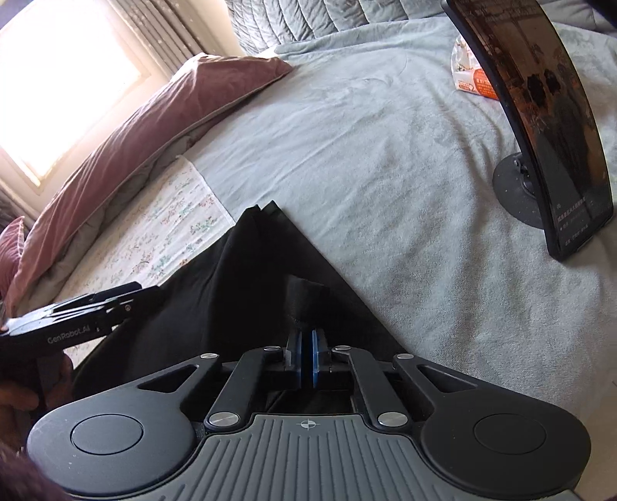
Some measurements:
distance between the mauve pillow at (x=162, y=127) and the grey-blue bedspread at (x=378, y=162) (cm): 65.3
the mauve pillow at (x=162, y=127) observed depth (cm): 63.1
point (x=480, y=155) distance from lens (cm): 20.1
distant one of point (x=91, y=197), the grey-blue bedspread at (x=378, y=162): point (x=91, y=197)
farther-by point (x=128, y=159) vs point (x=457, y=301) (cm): 47.6
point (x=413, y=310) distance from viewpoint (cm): 15.9
